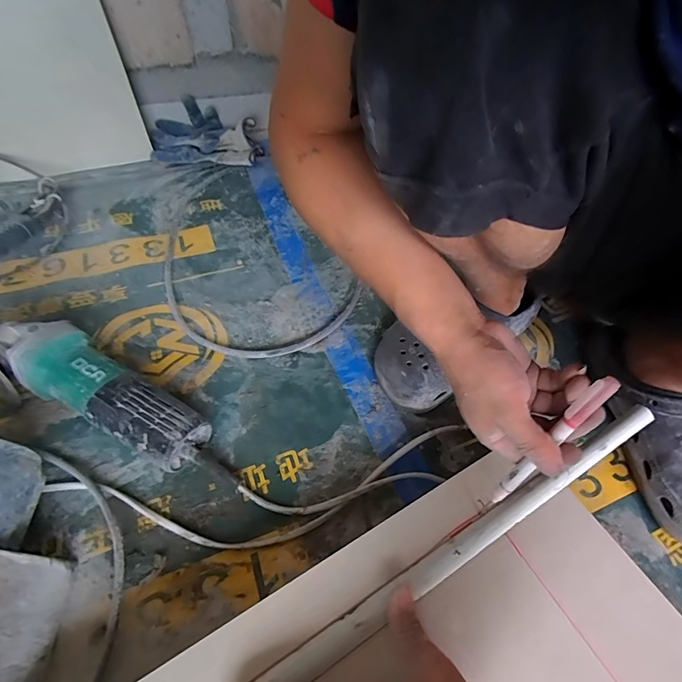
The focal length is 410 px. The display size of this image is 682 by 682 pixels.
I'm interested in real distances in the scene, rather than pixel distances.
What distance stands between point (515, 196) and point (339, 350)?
345 millimetres

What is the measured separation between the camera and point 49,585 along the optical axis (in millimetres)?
353

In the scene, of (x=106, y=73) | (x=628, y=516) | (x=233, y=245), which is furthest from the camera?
(x=106, y=73)

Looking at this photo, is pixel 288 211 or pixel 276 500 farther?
pixel 288 211

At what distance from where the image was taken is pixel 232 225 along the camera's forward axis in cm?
68.1

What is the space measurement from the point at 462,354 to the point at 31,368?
0.422 metres

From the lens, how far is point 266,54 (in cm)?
78.2

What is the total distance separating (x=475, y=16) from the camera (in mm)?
142

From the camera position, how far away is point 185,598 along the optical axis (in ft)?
1.181

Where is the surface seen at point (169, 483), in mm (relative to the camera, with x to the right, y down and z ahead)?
(-173, 145, 424)

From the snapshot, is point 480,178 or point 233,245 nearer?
point 480,178

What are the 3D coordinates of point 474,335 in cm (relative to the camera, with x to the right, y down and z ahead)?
(10.2, -0.4, 30.4)

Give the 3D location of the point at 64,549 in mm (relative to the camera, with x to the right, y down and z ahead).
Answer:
(-252, 191, 385)

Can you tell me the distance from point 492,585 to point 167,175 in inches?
31.02

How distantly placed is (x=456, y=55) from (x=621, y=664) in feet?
1.317

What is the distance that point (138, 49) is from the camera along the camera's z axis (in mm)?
711

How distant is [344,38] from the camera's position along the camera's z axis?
25.7 centimetres

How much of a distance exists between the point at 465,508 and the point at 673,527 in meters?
0.219

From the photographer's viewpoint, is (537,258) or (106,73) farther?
(106,73)

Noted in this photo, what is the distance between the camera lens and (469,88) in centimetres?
15.4

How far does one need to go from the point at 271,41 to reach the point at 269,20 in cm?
3.5

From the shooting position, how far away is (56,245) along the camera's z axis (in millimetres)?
630

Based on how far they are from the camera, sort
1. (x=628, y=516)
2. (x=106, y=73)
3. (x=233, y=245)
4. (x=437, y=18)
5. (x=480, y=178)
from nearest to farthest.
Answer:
(x=437, y=18) < (x=480, y=178) < (x=628, y=516) < (x=233, y=245) < (x=106, y=73)
